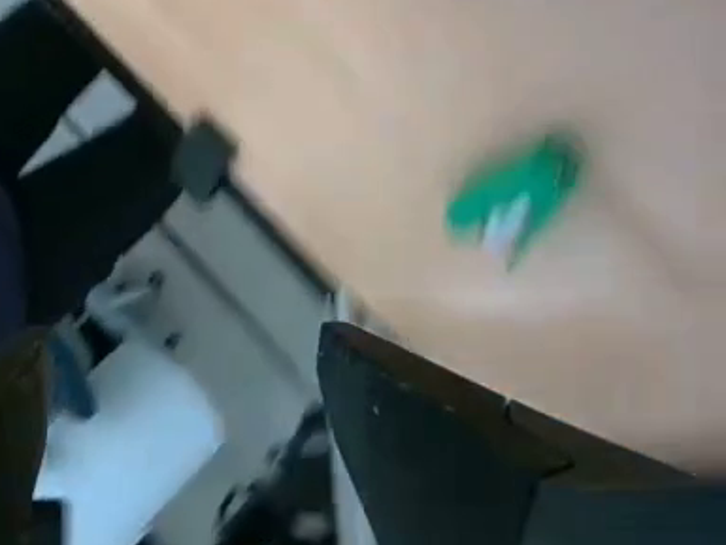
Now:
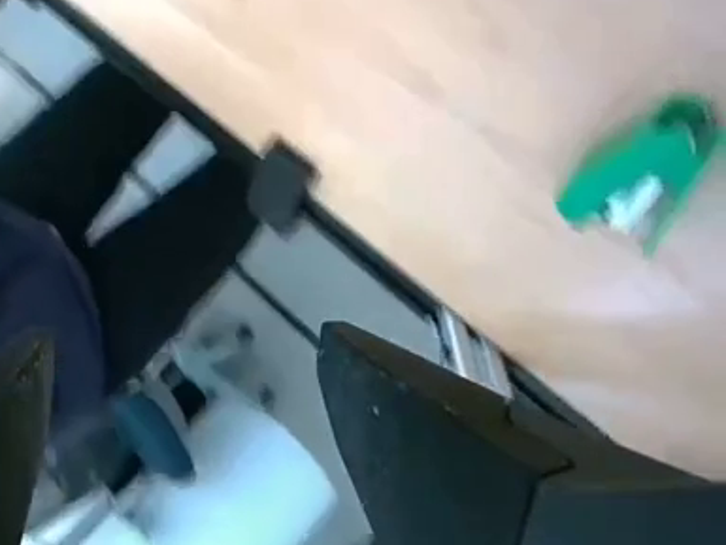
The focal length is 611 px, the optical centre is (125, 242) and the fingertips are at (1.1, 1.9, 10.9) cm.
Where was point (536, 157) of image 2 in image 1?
[434, 165]
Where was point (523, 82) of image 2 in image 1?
[432, 97]
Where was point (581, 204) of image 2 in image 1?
[466, 213]
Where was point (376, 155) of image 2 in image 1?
[295, 144]
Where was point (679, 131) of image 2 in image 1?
[550, 165]
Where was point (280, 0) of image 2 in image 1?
out of view
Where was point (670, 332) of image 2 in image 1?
[521, 329]
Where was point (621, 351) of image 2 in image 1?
[483, 337]
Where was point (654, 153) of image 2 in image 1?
[528, 183]
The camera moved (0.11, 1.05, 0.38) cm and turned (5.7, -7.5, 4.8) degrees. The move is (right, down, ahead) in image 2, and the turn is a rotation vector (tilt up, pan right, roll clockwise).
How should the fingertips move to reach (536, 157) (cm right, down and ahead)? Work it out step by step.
Match in image 1: (434, 165)
Lens distortion: small
Corrected for the turn = (434, 165) rotated by (-5.7, 7.5, -4.8) degrees = (533, 192)
Parallax in y = 192 - 157 = 35 px
Pixels from centre = 192 - 242 = -50 px
Depth = (focal length * move down - pixels from centre * move ahead) / parallax = (611 * 1.05 - (-50) * 0.38) / 35 = (641.55 - (-19)) / 35 = 660.55 / 35 = 18.9 cm
Right of the camera: about 12.9 cm
Down from the camera: about -2.7 cm
From the fingertips = (right, down, depth) - fingertips = (12.9, -2.7, 18.9) - (1.1, 1.9, 10.9) = (11.8, -4.6, 8.0) cm
Between the fingers? no
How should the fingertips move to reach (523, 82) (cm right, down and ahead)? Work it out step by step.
Match in image 1: (432, 97)
Lens distortion: small
Corrected for the turn = (432, 97) rotated by (-5.7, 7.5, -4.8) degrees = (520, 121)
Parallax in y = 121 - 82 = 39 px
Pixels from centre = 121 - 242 = -121 px
Depth = (focal length * move down - pixels from centre * move ahead) / parallax = (611 * 1.05 - (-121) * 0.38) / 39 = (641.55 - (-45.98)) / 39 = 687.53 / 39 = 17.6 cm
Right of the camera: about 11.6 cm
Down from the camera: about -4.7 cm
From the fingertips = (right, down, depth) - fingertips = (11.6, -4.7, 17.6) - (1.1, 1.9, 10.9) = (10.5, -6.6, 6.7) cm
Between the fingers? no
